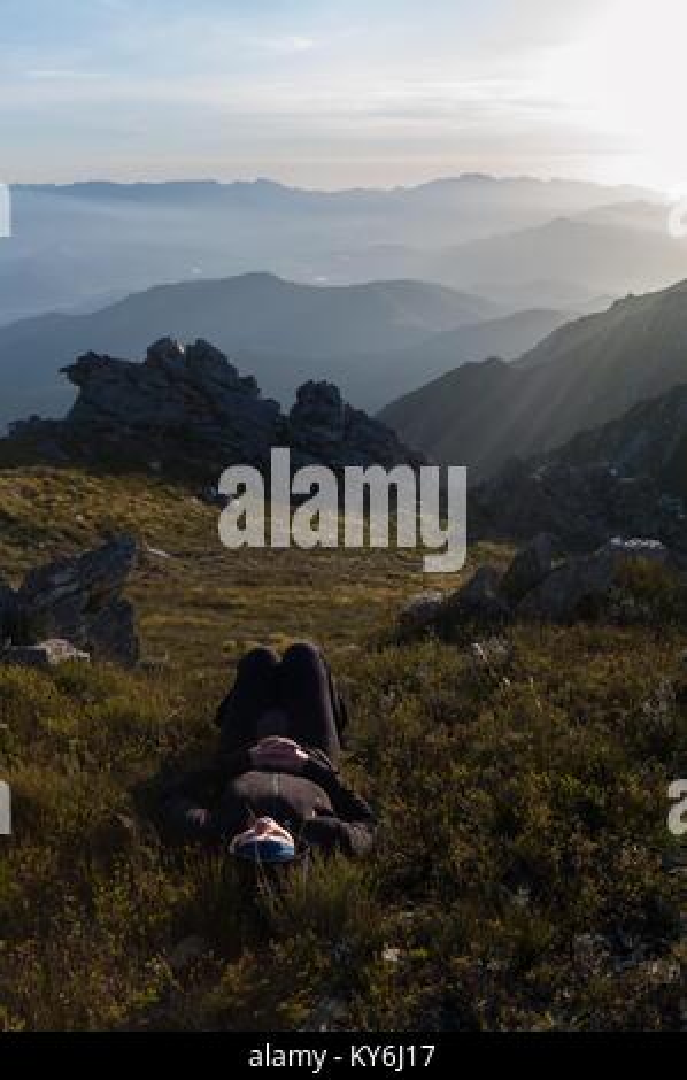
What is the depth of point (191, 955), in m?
6.270
